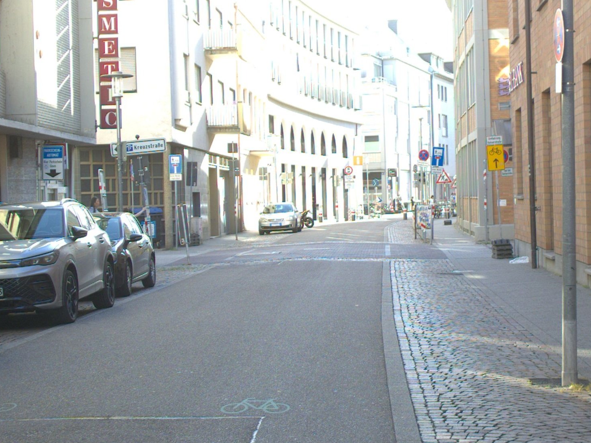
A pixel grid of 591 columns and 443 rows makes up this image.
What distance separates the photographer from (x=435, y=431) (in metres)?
9.12

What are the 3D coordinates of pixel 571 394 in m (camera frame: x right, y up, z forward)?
(2.16, -1.34, 10.77)

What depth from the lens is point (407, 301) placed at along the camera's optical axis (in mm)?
20027

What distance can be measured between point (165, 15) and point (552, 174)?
21159 mm

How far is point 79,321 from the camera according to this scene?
1794 cm

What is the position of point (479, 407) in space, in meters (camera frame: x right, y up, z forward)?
(1.34, -1.35, 10.07)

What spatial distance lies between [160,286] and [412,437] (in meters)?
17.3

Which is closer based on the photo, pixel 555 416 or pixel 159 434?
pixel 159 434

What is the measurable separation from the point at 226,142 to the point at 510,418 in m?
48.0

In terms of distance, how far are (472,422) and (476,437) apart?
60 centimetres

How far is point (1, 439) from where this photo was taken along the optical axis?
30.0ft

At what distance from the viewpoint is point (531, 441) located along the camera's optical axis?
873 centimetres

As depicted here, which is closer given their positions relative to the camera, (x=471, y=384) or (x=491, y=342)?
(x=471, y=384)

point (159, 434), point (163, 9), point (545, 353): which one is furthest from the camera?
point (163, 9)

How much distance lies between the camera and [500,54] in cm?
4569

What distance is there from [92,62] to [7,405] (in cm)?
2511

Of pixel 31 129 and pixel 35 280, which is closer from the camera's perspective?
pixel 35 280

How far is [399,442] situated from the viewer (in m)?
8.79

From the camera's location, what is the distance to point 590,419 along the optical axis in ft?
31.1

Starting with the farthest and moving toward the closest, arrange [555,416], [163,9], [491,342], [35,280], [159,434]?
[163,9]
[35,280]
[491,342]
[555,416]
[159,434]

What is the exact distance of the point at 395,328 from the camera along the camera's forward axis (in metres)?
16.0

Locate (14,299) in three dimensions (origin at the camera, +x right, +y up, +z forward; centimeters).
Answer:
(-350, -97, 1721)

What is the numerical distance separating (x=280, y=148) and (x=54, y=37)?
134 ft
